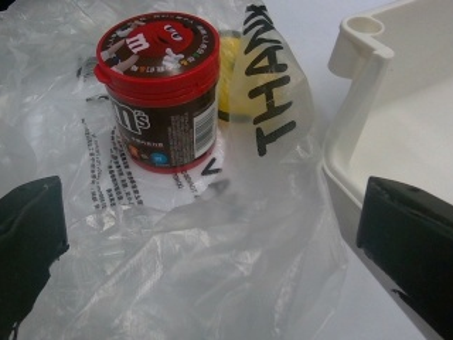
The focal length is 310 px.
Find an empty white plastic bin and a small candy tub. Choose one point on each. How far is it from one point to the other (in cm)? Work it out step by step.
Empty white plastic bin: pixel (406, 128), depth ≈ 20.7 cm
Small candy tub: pixel (162, 89), depth ≈ 14.4 cm
Gap across the image ≈ 16.2 cm
Depth gap = 20.7 − 14.4 = 6.3 cm
Distance = √(gap across the image² + depth gap²) = √(16.2² + 6.3²) = 17.4 cm
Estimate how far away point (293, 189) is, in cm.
13.8
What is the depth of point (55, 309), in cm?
12.2
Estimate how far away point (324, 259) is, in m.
0.11
